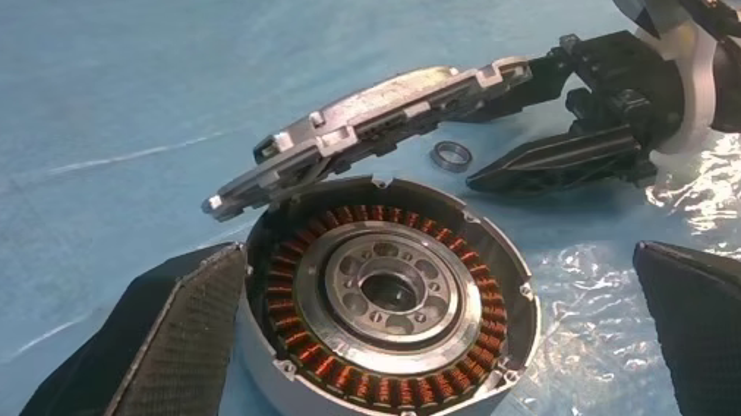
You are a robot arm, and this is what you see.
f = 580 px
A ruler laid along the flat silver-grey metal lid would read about 3.7 in.
